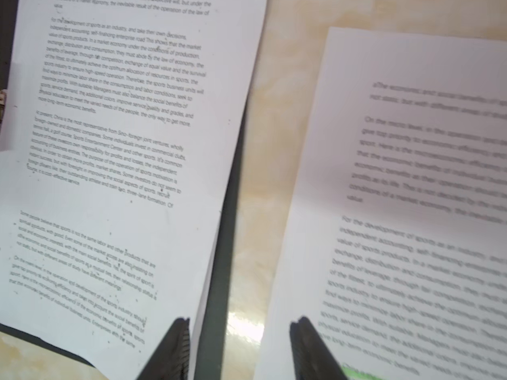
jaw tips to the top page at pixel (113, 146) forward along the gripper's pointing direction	5.4in
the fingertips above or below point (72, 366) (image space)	above
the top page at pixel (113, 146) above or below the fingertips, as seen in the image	above
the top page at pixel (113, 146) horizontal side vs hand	left
